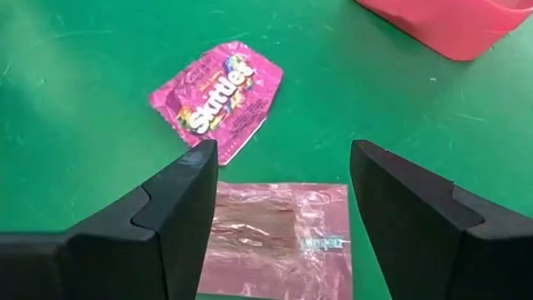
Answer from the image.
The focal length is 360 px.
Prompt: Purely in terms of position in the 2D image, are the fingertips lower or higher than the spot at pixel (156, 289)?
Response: In the 2D image, the fingertips appear higher than the spot at pixel (156, 289).

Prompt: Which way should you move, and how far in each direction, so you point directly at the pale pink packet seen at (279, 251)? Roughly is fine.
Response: Left: 0 inches / down: 4 inches.

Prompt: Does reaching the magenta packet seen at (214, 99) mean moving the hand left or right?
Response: Left.

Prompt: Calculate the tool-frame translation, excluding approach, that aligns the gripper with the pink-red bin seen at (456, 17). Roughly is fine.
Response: Right: 4 inches / up: 1 inch.

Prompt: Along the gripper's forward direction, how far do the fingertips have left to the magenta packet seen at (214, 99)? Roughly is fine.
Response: Around 5 inches.

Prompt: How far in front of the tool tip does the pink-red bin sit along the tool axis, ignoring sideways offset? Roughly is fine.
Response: Around 5 inches.

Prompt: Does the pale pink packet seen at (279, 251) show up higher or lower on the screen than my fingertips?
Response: The pale pink packet seen at (279, 251) is lower in the image.

